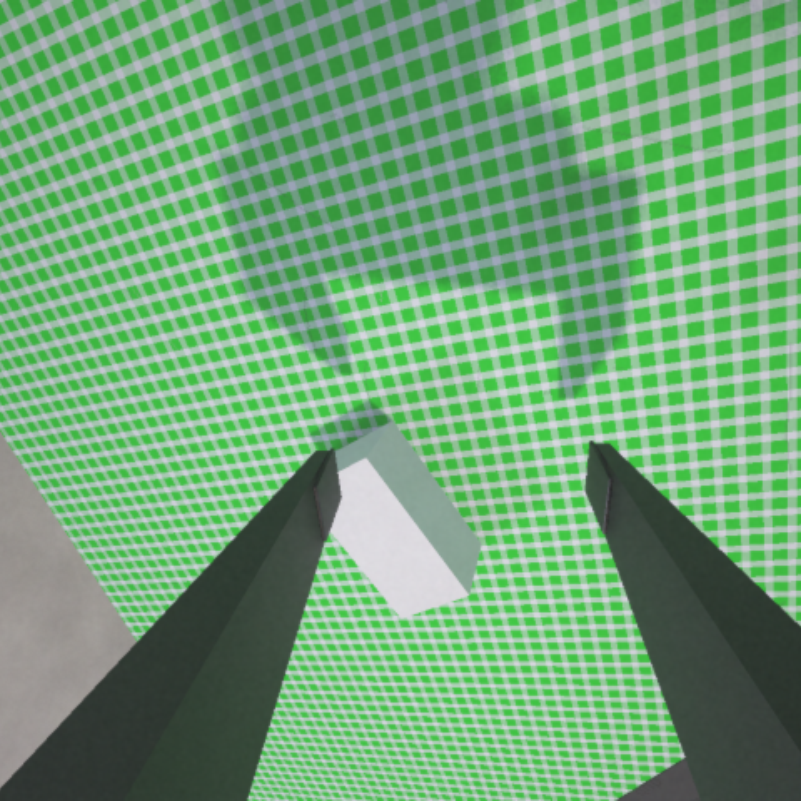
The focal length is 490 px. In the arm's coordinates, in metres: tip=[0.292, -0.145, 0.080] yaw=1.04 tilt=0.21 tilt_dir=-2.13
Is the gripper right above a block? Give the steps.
Block: pixel (403, 524)
Spot straight below the gripper: (486, 403)
Gap right in the picture ≈ -0.027 m
Gap up in the picture ≈ -0.038 m
Picture right, in the arm's axes = (cos(yaw), sin(yaw)) = (cos(1.04), sin(1.04)) = (0.506, 0.862)
Picture up, in the arm's axes = (-sin(yaw), cos(yaw)) = (-0.862, 0.506)
Move = gap right * picture right + gap up * picture up = -0.027 * (0.506, 0.862) + (-0.038) * (-0.862, 0.506) = (0.019, -0.043) m
Target = tip + move = (0.292, -0.145) + (0.019, -0.043) = (0.311, -0.188) m
Distance to move = sqrt(0.019^2 + (-0.043)^2) = 0.047 m
Lined up (within 0.02 m)? 0.047 >= 0.02, so no
